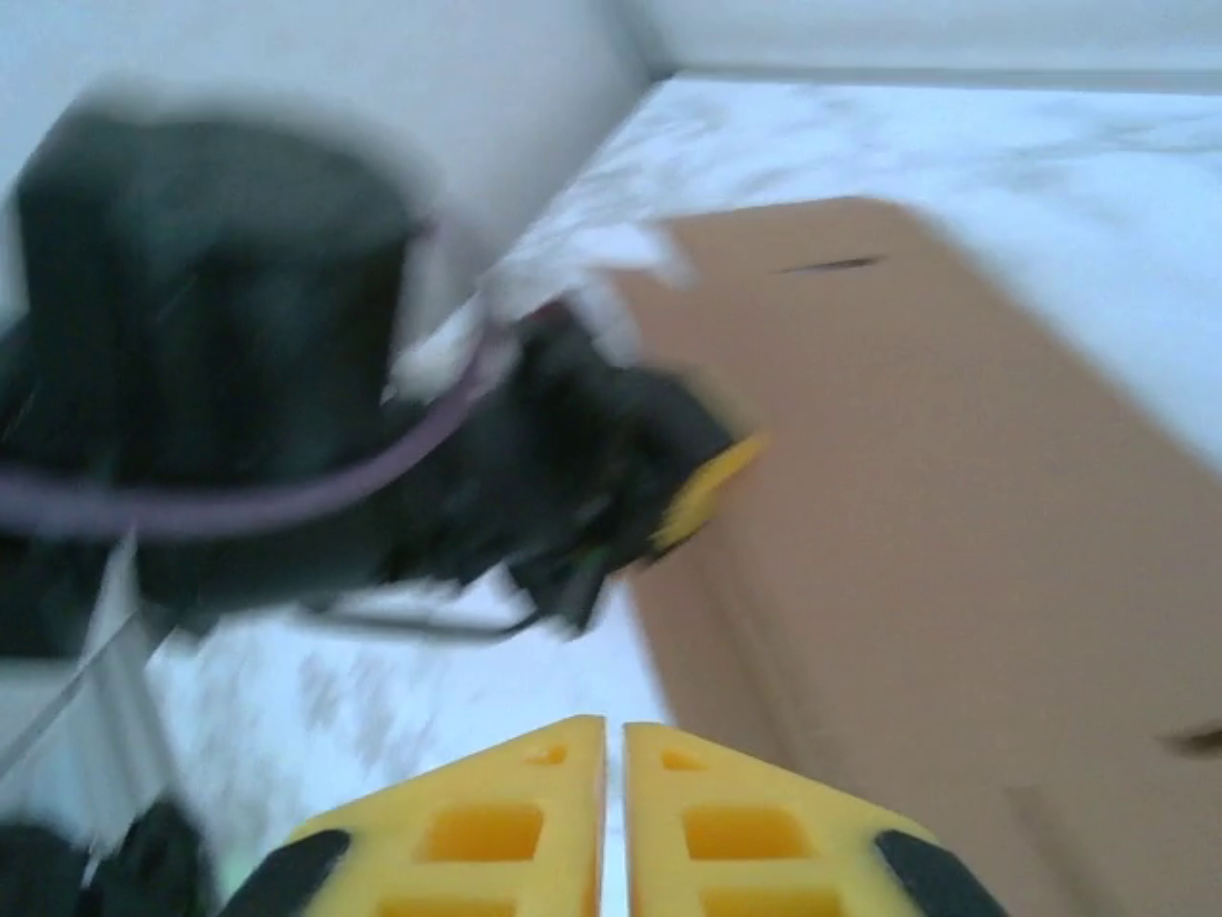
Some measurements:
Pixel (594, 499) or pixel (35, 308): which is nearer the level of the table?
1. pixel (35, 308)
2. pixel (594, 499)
2
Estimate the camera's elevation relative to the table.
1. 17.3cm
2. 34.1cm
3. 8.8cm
2
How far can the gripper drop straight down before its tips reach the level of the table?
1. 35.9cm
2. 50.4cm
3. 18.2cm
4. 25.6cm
4
